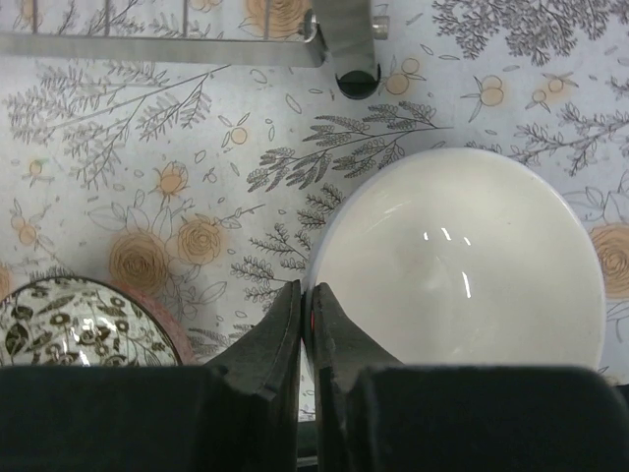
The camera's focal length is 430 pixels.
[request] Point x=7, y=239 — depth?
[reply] Roughly 26.5 centimetres.
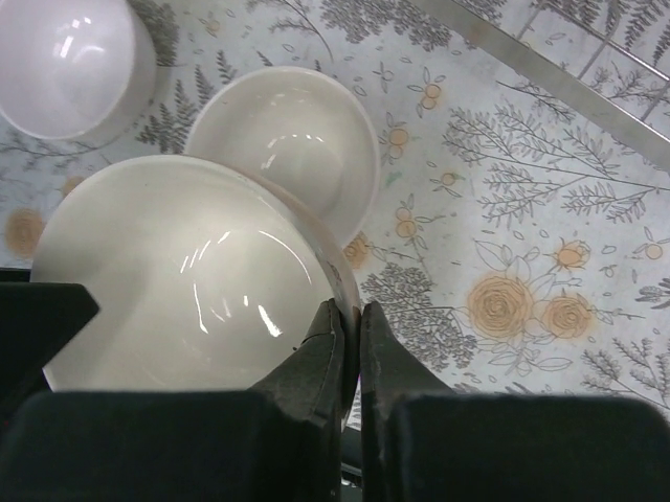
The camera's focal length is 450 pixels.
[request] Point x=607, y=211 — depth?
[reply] Roughly 27.0 centimetres.
